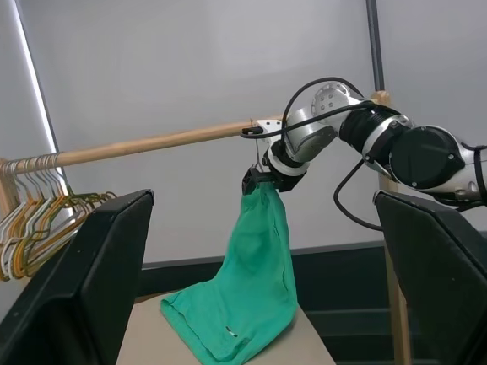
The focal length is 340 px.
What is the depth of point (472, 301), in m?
0.064
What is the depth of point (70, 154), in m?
0.631
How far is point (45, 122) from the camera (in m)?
1.127
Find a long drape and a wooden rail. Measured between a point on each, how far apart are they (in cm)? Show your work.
Long drape: at (253, 276), depth ≈ 60.0 cm
Wooden rail: at (165, 138), depth ≈ 66.4 cm
Difference in the image plane ≈ 30.9 cm
Depth difference = 66.4 − 60.0 = 6.4 cm
Distance = √(difference in the image plane² + depth difference²) = √(30.9² + 6.4²) = 31.6 cm
